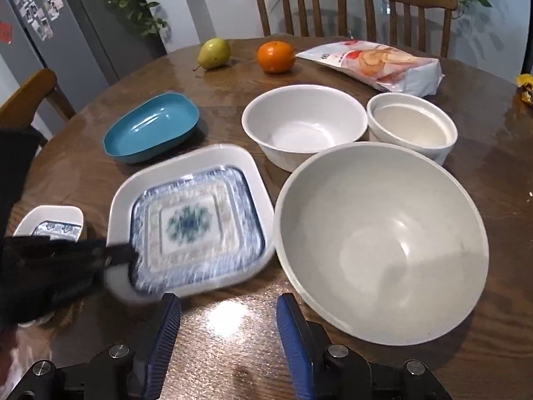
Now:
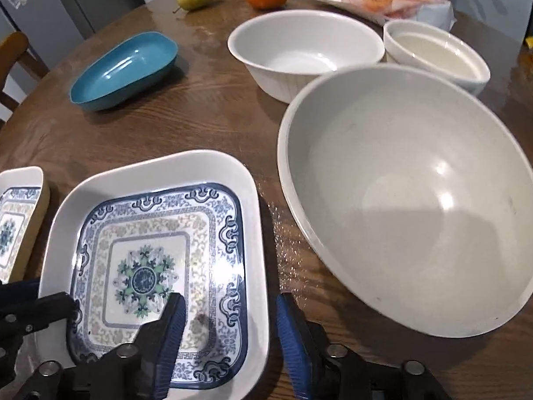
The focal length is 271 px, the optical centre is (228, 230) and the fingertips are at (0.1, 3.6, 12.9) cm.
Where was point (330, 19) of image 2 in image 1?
[326, 94]
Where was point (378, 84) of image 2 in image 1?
[356, 159]
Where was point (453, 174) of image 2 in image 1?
[415, 226]
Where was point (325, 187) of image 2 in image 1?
[310, 243]
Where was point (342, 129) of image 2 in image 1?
[326, 196]
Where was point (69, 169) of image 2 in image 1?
[103, 212]
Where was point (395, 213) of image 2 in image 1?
[365, 259]
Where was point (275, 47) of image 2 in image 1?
[281, 118]
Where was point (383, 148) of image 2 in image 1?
[358, 209]
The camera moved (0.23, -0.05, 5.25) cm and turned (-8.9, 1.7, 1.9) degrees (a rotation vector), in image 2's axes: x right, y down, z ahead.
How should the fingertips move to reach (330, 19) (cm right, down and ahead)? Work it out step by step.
Match in image 1: (326, 94)
Lens distortion: too large to triangulate
Depth by eye ~ 16.6 cm
Right of the camera ~ 8.6 cm
Down from the camera ~ -17.8 cm
Offset = (right, down, depth) - fingertips = (8.6, -17.8, 16.6) - (0.1, 3.6, 12.9) = (8.5, -21.4, 3.7) cm
Between the fingers? no
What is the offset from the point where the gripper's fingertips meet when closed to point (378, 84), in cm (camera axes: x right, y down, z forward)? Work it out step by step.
Match in image 1: (356, 159)
Lens distortion: too large to triangulate
Depth by eye ~ 11.8 cm
Right of the camera ~ 8.3 cm
Down from the camera ~ -8.1 cm
Offset = (right, down, depth) - fingertips = (8.3, -8.1, 11.8) - (0.1, 3.6, 12.9) = (8.2, -11.7, -1.1) cm
Between the fingers? no
